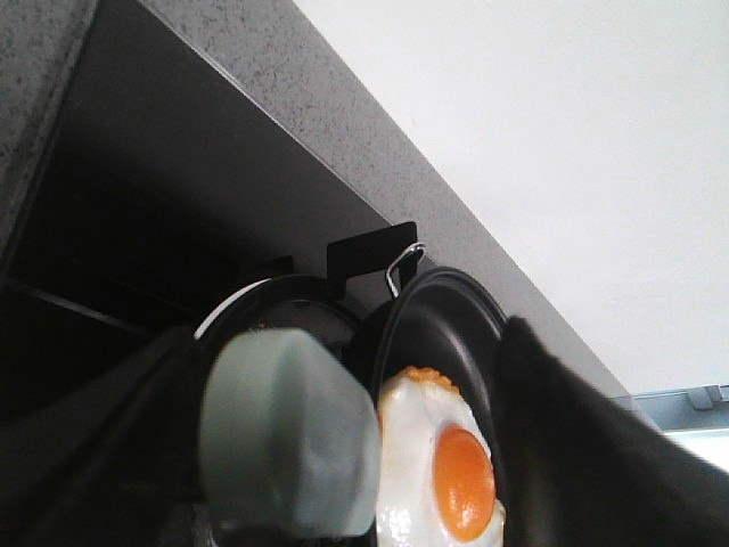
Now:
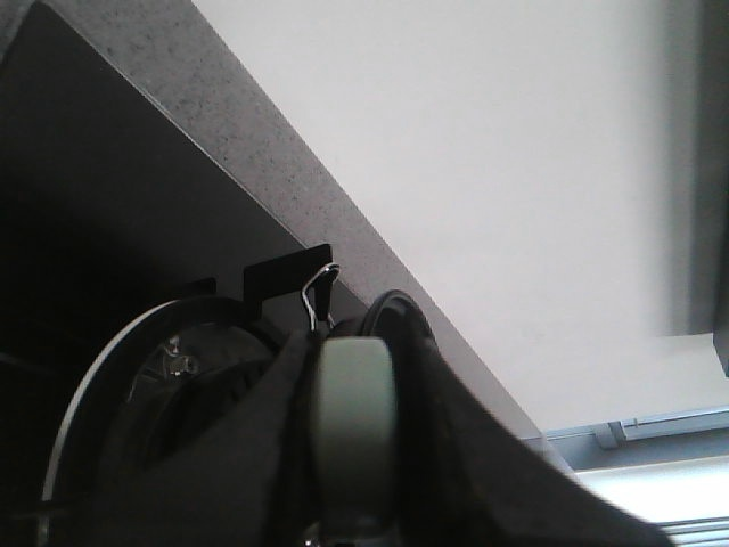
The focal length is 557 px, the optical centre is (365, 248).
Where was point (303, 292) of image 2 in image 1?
[388, 272]
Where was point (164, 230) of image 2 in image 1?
[245, 209]
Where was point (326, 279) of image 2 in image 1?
[411, 259]
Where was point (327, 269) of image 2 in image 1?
[412, 249]
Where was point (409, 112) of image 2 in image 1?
[492, 67]
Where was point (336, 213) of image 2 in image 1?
[414, 178]
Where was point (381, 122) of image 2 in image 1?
[460, 80]
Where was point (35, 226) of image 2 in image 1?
[122, 214]
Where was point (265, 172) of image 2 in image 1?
[342, 141]
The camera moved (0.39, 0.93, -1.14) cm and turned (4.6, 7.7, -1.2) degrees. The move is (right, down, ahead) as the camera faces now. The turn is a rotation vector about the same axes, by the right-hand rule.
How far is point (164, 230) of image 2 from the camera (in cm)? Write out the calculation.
Match in image 1: (245, 209)
Lens distortion: small
With the camera's turn undone = (245, 209) rotated by (-4.6, -7.7, 1.2) degrees = (165, 250)
Parallax in y = 250 - 230 = 20 px
Pixels from centre = 250 - 248 = 2 px
Depth = (focal length · move down - pixels from centre · move ahead) / parallax = (557 · 0.93 - 2 · (-1.14)) / 20 = (518.01 - (-2.28)) / 20 = 520.29 / 20 = 26.0 cm
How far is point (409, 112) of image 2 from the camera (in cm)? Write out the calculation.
Match in image 1: (492, 67)
Lens distortion: small
With the camera's turn undone = (492, 67) rotated by (-4.6, -7.7, 1.2) degrees = (416, 120)
Parallax in y = 120 - 112 = 8 px, too small to triangulate
Depth by eye ≈ 41.5 cm
